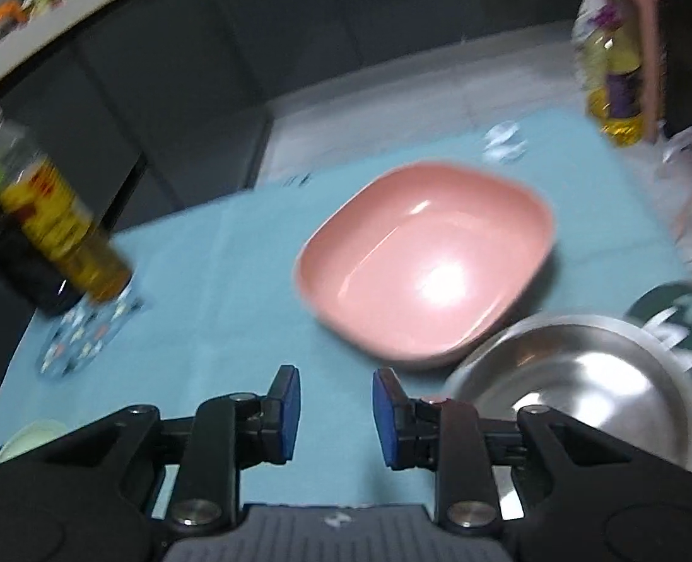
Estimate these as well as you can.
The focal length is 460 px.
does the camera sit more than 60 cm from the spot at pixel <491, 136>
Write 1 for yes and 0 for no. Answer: 0
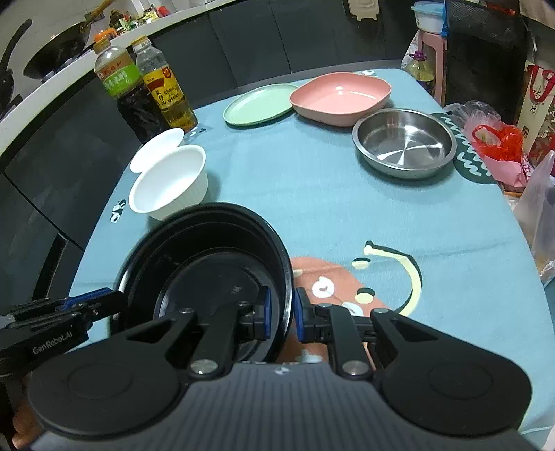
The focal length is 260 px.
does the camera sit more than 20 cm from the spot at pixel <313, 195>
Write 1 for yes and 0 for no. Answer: 1
